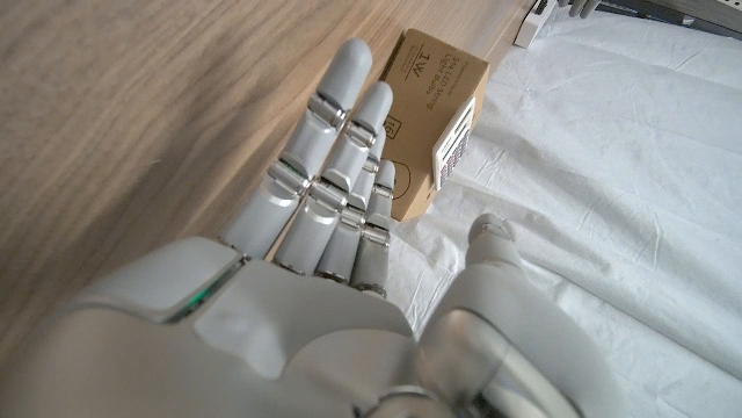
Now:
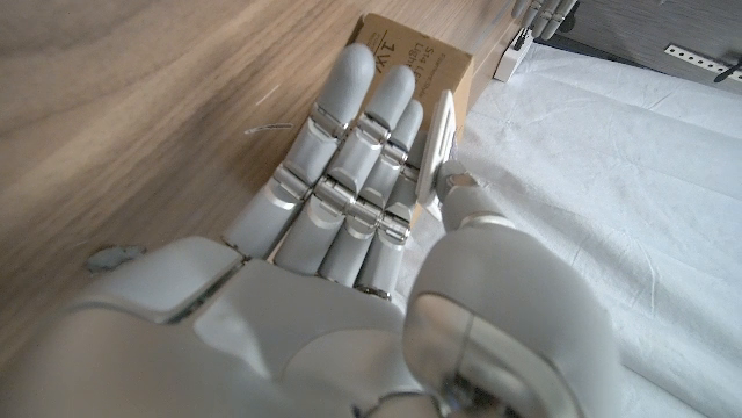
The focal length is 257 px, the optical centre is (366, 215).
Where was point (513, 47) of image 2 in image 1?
[534, 11]
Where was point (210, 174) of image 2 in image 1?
hidden
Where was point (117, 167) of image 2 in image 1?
[271, 158]
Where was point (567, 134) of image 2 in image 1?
[586, 99]
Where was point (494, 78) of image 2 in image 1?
[514, 44]
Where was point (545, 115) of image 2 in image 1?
[565, 81]
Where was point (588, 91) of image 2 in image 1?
[611, 53]
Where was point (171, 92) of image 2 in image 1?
[298, 110]
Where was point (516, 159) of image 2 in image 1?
[533, 127]
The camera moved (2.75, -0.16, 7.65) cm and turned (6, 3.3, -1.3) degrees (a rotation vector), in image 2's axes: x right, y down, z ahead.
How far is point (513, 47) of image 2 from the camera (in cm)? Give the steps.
Match in image 1: (534, 11)
Lens distortion: small, but non-square pixels can throw off triangulation
Depth: about 76.6 cm
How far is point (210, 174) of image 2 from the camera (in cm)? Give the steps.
Match in image 1: hidden, so can't triangulate
Depth: about 15.0 cm
